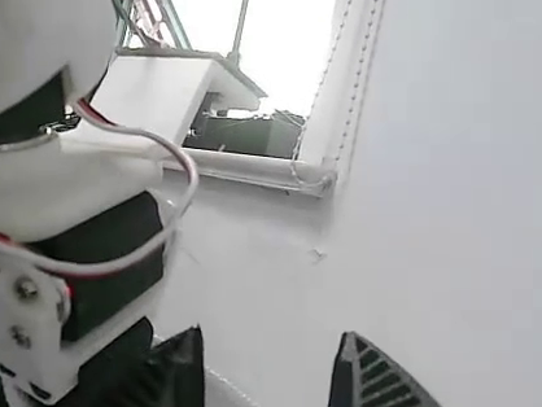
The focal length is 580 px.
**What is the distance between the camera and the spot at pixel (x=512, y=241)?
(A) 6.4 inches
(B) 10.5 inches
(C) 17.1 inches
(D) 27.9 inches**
C

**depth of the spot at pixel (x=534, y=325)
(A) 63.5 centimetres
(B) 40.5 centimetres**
B

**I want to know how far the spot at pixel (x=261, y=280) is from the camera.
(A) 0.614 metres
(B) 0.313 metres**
A

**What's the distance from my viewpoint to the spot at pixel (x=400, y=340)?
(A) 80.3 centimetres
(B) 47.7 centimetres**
B

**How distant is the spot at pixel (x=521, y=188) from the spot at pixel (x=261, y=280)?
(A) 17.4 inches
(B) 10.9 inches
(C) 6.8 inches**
B

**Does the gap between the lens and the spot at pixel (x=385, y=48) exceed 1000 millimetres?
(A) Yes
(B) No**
B

